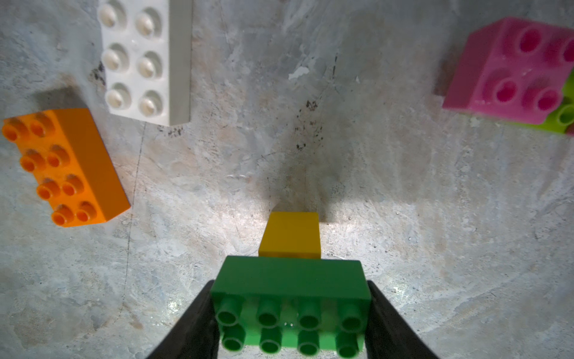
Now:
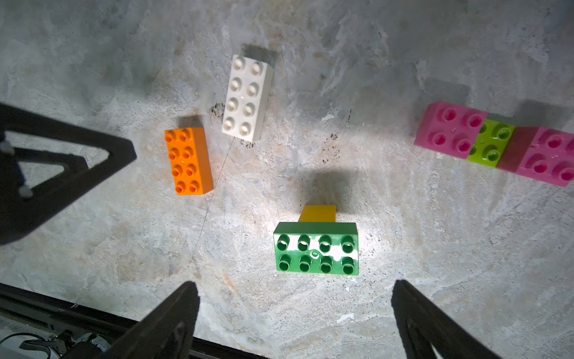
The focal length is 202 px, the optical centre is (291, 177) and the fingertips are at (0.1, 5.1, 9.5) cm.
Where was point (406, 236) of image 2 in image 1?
[423, 242]
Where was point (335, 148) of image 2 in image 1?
[315, 125]
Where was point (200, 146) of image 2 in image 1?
[85, 142]
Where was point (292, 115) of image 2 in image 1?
[238, 74]
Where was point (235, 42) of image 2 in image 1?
out of view
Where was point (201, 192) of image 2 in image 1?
[102, 218]
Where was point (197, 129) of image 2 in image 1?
[71, 112]
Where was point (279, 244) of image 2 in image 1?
[223, 314]
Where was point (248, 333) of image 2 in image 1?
out of view
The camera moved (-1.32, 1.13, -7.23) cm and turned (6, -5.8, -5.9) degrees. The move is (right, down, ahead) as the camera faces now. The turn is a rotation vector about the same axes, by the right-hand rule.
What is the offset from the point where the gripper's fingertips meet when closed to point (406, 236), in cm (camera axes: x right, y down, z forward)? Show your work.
Match in image 1: (423, 242)
Lens distortion: small
Without the rotation = (423, 242) rotated by (-6, 5.8, 5.9) degrees = (452, 289)
Disparity in y = 289 - 236 = 53 px
Pixels from centre = 289 - 177 = 112 px
Depth = (focal length * move down - pixels from centre * move ahead) / disparity = (202 * 1.13 - 112 * (-7.23)) / 53 = (228.26 - (-809.76)) / 53 = 1038.02 / 53 = 19.6 cm
Right of the camera ~ 11.1 cm
Down from the camera ~ 5.4 cm
Offset = (right, down, depth) - fingertips = (11.1, 5.4, 19.6) - (0.1, 5.1, 9.5) = (11.0, 0.3, 10.1) cm
Is that point where the fingertips would close? no
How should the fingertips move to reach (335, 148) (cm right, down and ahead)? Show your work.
Match in image 1: (315, 125)
Lens distortion: small
Without the rotation = (315, 125) rotated by (-6, 5.8, 5.9) degrees = (339, 150)
Disparity in x = 339 - 335 = 4 px, too small to triangulate
Estimated depth ~ 19.0 cm
Right of the camera ~ 4.1 cm
Down from the camera ~ -2.5 cm
Offset = (right, down, depth) - fingertips = (4.1, -2.5, 19.0) - (0.1, 5.1, 9.5) = (4.0, -7.6, 9.5) cm
Is that point where the fingertips would close? no
